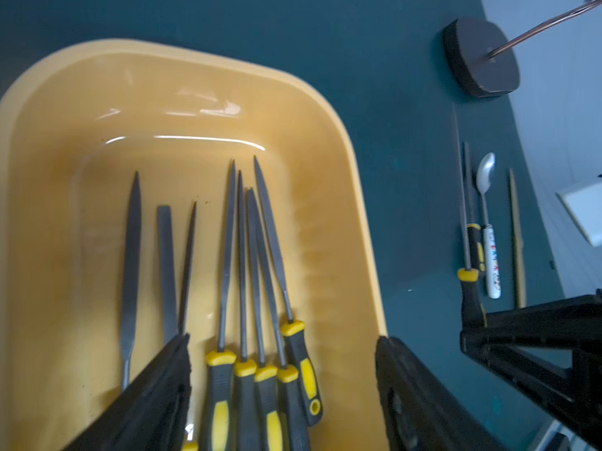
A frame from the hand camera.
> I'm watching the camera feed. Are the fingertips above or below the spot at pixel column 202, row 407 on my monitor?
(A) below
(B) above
(B)
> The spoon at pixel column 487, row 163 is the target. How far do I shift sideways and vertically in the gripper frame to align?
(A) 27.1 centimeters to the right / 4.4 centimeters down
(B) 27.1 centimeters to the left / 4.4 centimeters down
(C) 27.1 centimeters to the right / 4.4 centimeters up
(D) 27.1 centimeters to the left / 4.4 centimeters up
(A)
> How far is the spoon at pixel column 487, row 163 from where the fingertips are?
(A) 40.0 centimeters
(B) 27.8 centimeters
(A)
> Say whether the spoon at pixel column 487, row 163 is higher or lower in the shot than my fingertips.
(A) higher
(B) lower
(A)
